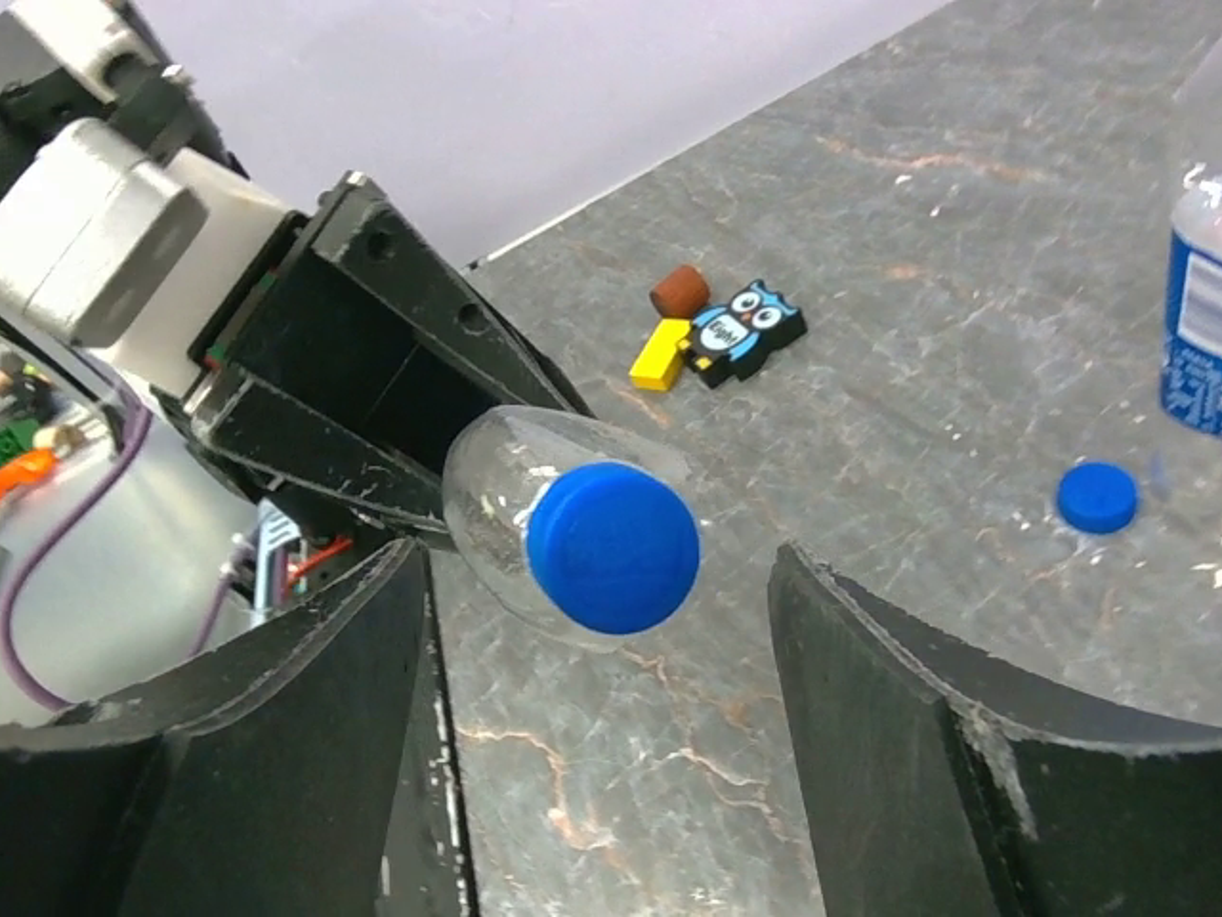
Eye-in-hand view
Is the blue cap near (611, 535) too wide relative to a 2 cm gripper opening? Yes.
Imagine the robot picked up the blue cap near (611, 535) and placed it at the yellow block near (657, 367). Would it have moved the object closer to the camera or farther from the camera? Farther.
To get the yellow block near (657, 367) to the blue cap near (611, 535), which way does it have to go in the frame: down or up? Down.
